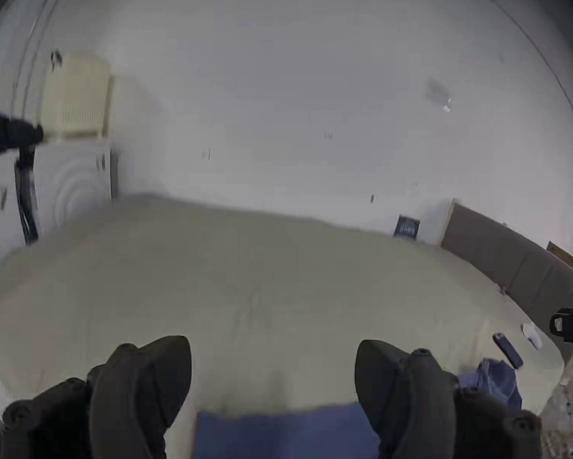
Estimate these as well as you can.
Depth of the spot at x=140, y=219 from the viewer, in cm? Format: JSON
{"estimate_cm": 75.9}
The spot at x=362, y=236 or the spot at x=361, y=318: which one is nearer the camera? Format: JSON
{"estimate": "spot at x=361, y=318"}
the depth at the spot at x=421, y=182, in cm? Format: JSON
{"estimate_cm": 120.3}
